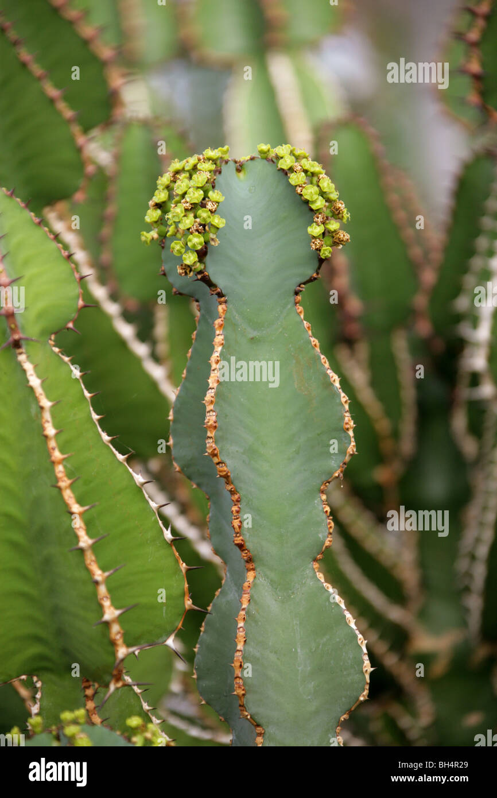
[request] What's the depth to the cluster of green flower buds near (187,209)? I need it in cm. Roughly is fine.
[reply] 54 cm
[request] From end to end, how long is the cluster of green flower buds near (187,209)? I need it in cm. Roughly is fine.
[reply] 6 cm
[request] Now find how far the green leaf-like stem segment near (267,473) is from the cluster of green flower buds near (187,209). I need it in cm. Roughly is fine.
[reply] 13 cm
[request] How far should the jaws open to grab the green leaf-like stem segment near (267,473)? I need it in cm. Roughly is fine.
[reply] 7 cm
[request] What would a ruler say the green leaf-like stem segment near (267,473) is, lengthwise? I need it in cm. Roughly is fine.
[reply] 28 cm
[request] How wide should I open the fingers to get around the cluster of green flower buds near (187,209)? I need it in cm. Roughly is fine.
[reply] 4 cm
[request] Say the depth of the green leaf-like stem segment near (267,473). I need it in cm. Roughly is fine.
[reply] 54 cm
